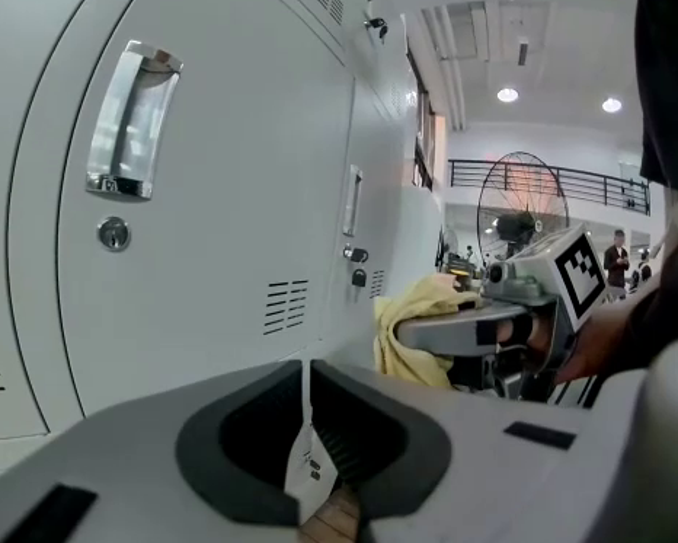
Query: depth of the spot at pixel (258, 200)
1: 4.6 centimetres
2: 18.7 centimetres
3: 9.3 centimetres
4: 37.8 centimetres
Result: 2
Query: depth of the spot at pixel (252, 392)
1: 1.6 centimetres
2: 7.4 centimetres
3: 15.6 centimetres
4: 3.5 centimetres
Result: 2
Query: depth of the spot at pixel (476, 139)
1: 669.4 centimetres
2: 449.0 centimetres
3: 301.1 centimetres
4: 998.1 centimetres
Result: 2
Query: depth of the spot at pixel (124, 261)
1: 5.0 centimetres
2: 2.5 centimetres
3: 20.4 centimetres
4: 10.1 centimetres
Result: 4
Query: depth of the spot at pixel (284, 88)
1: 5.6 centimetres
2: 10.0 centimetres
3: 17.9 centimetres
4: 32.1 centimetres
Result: 3
